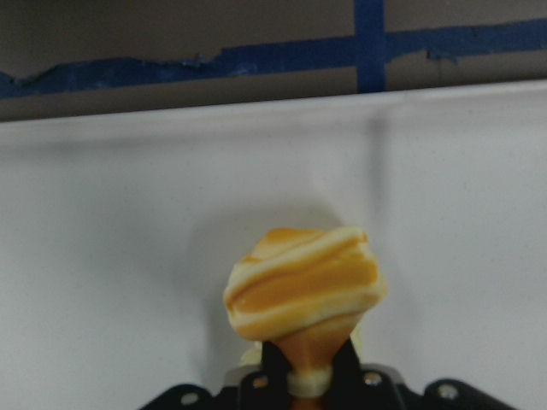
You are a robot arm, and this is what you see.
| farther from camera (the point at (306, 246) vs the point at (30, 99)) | The point at (30, 99). |
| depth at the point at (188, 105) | 14.5 cm. |
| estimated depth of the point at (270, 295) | 12.3 cm. |
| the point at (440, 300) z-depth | 16.0 cm. |
